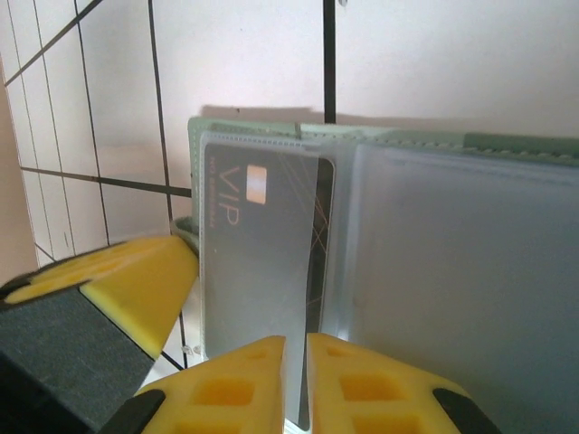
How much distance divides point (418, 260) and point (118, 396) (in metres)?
0.11

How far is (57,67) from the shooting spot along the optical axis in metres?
0.27

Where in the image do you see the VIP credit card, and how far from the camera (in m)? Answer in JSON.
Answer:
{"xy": [259, 262], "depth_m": 0.112}

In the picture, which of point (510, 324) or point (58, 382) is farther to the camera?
point (58, 382)

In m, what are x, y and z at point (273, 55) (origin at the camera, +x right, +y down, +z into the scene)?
(-0.005, -0.050, 0.107)

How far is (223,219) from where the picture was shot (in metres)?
0.12

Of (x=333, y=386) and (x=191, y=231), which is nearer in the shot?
(x=333, y=386)

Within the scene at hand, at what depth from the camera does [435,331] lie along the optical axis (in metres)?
0.08

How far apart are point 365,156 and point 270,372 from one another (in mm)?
53

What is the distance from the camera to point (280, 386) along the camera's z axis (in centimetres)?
7.4

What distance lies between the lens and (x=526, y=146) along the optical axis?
0.06 metres

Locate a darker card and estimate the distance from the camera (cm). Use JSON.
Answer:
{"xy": [317, 262], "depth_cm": 9.7}

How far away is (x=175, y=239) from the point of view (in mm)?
147

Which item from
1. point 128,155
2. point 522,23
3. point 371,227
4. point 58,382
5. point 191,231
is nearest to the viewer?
point 522,23

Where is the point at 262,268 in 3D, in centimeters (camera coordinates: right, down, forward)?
(-0.8, 1.5, 11.2)

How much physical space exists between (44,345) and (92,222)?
0.579ft

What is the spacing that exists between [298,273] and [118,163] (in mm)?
159

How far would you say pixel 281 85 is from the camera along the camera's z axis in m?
0.11

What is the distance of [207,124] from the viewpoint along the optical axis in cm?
13.8
